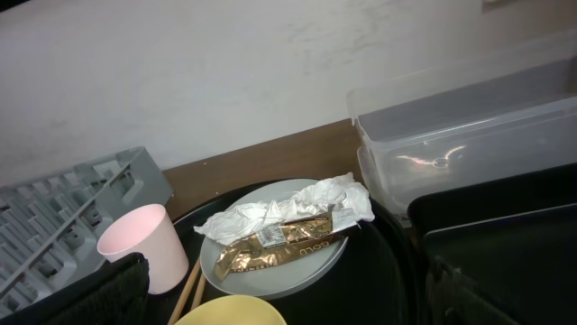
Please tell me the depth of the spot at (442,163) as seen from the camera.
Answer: about 0.284 m
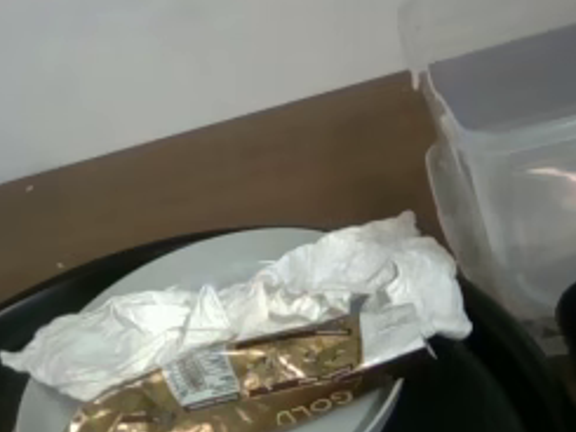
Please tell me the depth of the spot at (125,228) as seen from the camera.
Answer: about 0.523 m
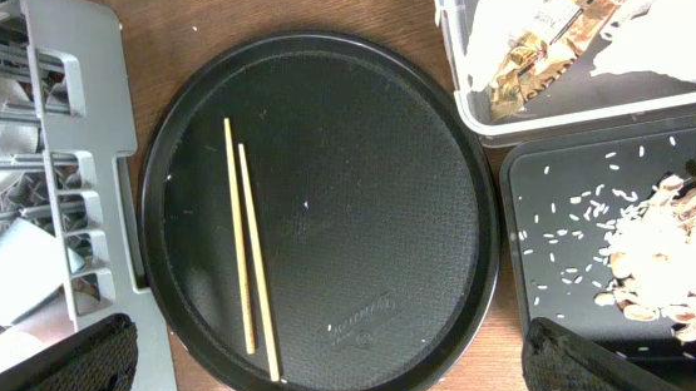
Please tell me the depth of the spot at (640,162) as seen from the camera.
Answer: about 0.310 m
